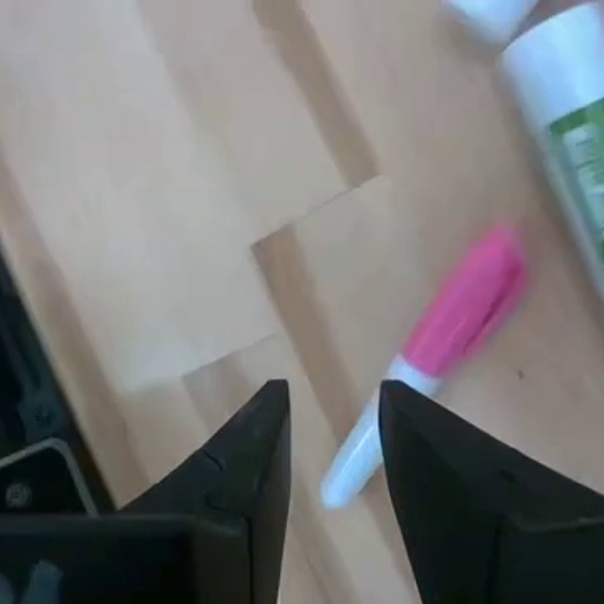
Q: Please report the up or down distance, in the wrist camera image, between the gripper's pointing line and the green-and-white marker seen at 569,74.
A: 6.1 centimeters up
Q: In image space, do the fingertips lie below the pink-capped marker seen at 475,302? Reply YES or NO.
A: YES
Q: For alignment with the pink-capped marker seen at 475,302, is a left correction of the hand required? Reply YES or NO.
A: NO
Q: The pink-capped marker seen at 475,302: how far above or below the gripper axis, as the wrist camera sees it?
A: 1.3 centimeters up
